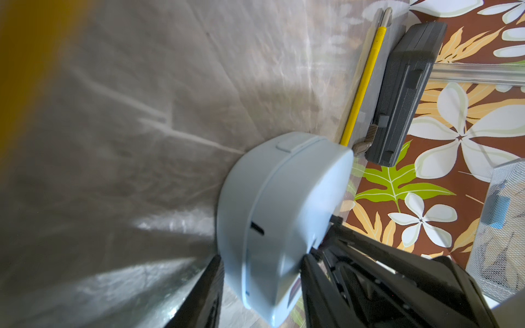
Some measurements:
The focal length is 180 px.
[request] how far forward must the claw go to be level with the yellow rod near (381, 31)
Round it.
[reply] ~19 centimeters.
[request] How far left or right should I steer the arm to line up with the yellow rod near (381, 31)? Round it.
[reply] 14 centimeters right.
